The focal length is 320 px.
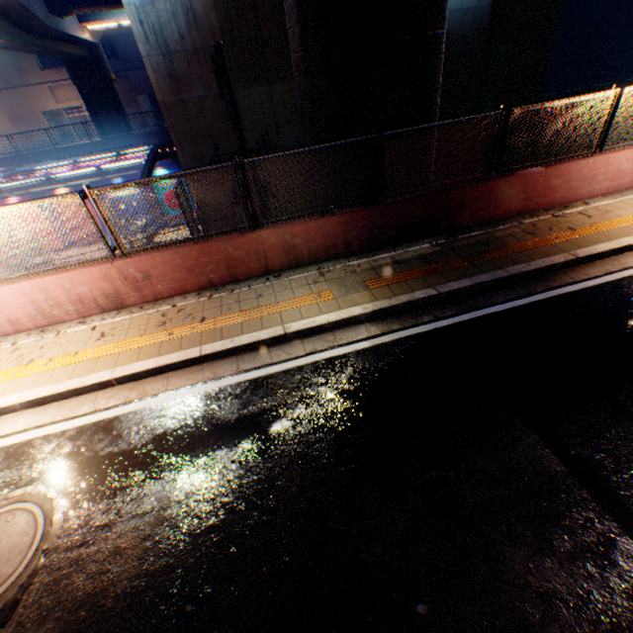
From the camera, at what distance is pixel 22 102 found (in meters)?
35.7

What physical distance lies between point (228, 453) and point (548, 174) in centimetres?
839

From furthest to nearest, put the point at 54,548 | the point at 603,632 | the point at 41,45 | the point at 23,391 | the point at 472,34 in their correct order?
1. the point at 41,45
2. the point at 472,34
3. the point at 23,391
4. the point at 54,548
5. the point at 603,632

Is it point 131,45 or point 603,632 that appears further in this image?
point 131,45

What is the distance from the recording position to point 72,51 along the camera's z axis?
23656mm

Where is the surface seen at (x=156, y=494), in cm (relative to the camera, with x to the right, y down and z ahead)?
(-182, 202, 360)

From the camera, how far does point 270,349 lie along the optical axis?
17.1ft

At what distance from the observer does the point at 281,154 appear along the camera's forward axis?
5383mm

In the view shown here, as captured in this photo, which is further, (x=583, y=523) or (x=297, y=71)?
(x=297, y=71)

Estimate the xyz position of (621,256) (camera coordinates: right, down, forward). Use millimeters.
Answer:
(5799, -1137, 6016)

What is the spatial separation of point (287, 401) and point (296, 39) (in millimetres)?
6902

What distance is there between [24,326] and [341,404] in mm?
6318

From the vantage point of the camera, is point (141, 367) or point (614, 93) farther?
point (614, 93)

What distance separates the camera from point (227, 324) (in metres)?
5.58

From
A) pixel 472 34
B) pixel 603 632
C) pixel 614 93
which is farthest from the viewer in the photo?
pixel 472 34

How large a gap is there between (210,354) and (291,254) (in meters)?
2.68

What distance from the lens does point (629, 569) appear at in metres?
2.61

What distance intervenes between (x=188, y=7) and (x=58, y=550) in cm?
1665

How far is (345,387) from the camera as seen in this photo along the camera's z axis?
14.6 feet

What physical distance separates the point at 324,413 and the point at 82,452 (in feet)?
10.6

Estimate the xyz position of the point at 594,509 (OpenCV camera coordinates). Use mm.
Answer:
(2605, 1809, 2961)

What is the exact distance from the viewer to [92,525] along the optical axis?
3.42m

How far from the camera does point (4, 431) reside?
4.59 metres
